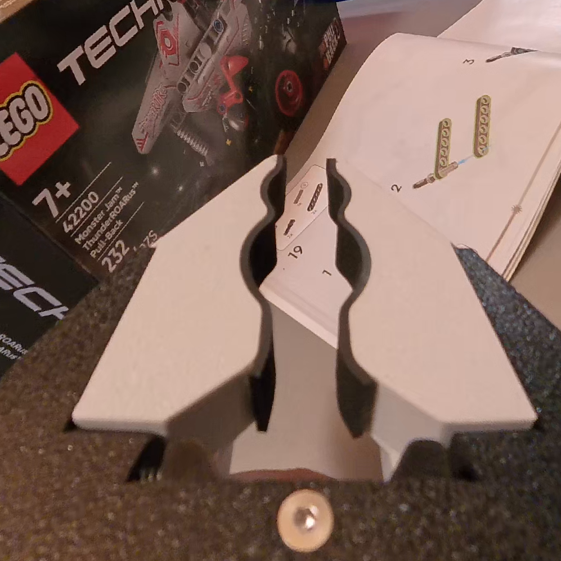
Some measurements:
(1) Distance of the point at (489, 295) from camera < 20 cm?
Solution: Yes.
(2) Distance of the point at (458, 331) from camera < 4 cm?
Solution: No.
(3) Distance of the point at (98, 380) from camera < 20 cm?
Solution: Yes.
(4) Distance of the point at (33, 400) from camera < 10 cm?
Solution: Yes.
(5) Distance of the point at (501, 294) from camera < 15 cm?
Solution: Yes.
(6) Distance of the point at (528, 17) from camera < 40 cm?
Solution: Yes.
